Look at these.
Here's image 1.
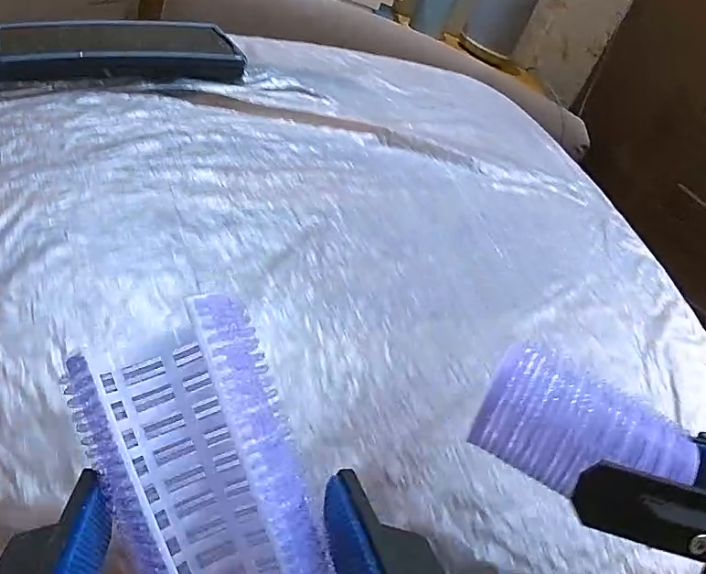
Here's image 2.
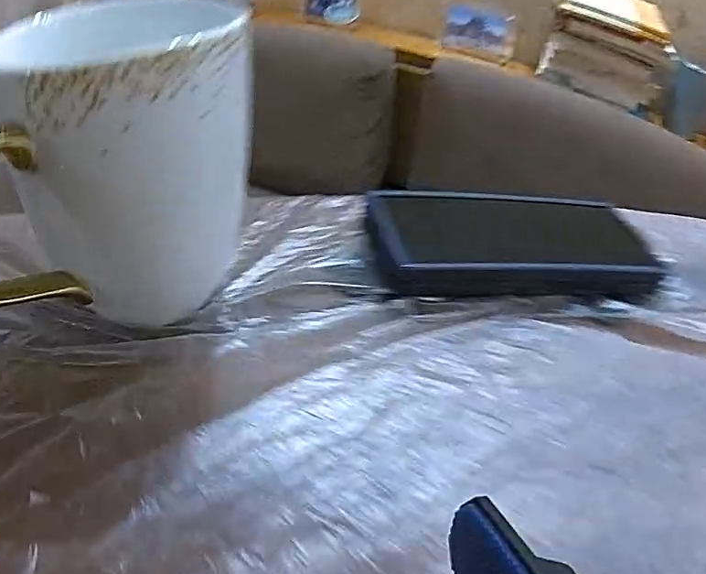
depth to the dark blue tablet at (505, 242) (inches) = 10.8
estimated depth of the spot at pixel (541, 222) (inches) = 11.6
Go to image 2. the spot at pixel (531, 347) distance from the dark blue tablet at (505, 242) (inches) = 2.3
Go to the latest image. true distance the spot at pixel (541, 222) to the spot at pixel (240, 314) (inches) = 6.8
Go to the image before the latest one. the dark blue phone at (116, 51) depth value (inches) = 11.6
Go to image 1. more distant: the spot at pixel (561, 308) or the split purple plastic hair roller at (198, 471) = spot at pixel (561, 308)
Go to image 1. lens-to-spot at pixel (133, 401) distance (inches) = 3.9
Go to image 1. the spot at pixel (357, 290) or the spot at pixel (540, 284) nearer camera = spot at pixel (357, 290)
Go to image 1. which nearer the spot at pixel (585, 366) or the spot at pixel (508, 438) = spot at pixel (508, 438)
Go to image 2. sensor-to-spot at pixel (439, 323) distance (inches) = 9.5
